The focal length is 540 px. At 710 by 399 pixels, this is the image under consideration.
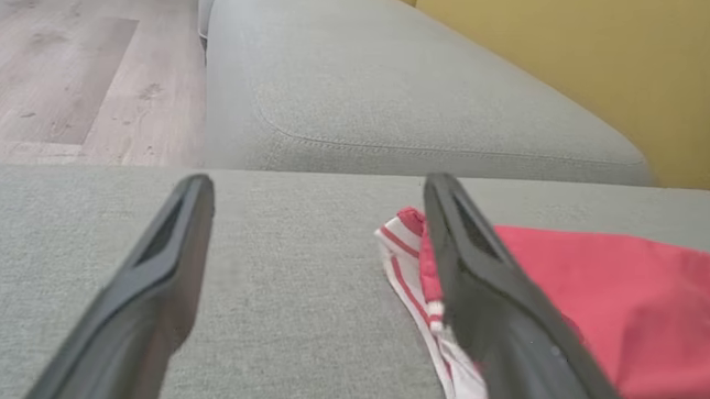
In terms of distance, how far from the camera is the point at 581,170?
687mm

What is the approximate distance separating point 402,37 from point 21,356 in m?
0.83

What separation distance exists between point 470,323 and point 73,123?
1341 mm

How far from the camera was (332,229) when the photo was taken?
34.1cm

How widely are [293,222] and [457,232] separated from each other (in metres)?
0.26

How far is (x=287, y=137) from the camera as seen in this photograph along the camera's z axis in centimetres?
58.7

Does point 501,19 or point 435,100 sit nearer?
point 435,100

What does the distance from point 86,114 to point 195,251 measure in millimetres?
1363

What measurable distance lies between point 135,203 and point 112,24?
1974 mm

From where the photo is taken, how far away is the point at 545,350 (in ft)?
0.23

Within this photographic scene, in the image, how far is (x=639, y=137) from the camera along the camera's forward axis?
821 mm

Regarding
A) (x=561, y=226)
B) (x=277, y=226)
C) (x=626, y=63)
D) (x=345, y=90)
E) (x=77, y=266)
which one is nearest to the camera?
(x=77, y=266)

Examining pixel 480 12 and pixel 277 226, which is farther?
pixel 480 12

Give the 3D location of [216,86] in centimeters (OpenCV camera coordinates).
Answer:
(-24.1, -19.7, 90.5)

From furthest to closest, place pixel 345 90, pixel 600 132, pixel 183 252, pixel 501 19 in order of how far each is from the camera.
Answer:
pixel 501 19 > pixel 600 132 > pixel 345 90 > pixel 183 252

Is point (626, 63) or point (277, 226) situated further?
point (626, 63)

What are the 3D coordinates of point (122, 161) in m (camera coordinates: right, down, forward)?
(-0.499, -0.082, 1.118)

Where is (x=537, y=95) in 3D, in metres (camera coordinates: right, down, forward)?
(0.274, -0.159, 0.819)

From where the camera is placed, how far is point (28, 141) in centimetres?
110.4

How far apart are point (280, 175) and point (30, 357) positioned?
0.23 meters

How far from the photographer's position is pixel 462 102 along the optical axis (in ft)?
2.30

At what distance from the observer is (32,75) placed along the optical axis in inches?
55.80

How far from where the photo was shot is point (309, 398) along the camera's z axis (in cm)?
22.3
